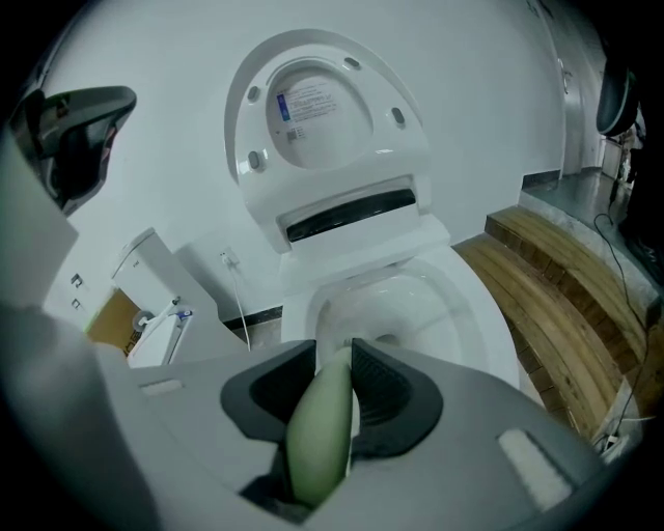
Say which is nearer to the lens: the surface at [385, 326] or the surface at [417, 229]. Of the surface at [385, 326] and the surface at [417, 229], the shallower in depth is the surface at [417, 229].
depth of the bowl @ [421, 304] Measured from the camera, the bowl @ [421, 304] is 14.0 in away.
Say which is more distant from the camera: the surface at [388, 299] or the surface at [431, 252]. Ranking the surface at [388, 299] and the surface at [431, 252] by depth, the farther comes out as the surface at [388, 299].
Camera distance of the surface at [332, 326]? Relative to the camera, the surface at [332, 326] sits at a depth of 15.2 in.
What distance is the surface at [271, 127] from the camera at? Relative to the camera, the surface at [271, 127] sits at a depth of 10.3 in.
